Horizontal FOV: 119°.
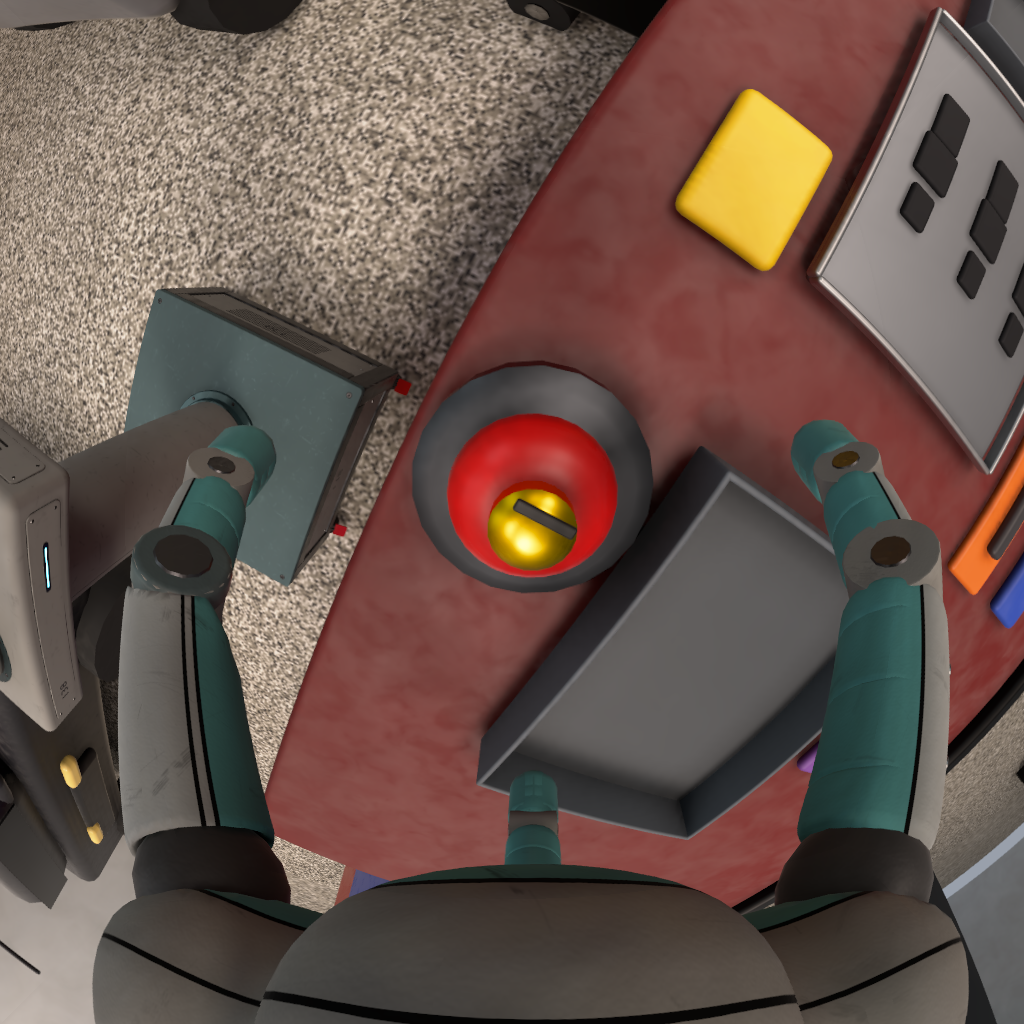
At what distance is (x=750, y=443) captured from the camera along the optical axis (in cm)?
24.9

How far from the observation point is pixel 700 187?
186 mm

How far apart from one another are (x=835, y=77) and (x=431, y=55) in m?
1.05

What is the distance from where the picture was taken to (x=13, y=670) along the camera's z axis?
0.30 meters

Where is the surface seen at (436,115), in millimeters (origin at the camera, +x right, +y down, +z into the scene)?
(-166, -871, 829)

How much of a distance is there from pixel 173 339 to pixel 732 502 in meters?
0.98

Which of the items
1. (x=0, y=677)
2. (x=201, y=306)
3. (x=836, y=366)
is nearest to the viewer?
(x=836, y=366)

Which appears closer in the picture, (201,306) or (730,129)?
(730,129)

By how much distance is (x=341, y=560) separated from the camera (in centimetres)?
127.2

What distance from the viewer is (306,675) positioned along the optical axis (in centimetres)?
33.4

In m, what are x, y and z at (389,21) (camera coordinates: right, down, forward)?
(-0.286, -1.146, 0.716)

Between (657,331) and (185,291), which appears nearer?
(657,331)

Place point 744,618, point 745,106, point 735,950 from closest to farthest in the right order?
point 735,950, point 745,106, point 744,618

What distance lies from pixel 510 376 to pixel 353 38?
123.1 cm

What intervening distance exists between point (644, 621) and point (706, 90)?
0.31 m

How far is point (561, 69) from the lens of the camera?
0.77 metres

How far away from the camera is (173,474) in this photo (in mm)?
615

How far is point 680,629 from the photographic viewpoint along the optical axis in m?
0.29

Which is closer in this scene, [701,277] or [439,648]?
[701,277]

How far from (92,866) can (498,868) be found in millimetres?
2830

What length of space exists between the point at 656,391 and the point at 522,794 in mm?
203

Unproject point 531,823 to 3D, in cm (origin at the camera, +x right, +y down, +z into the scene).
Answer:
(0.8, 12.6, 17.1)

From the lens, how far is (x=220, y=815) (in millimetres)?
48
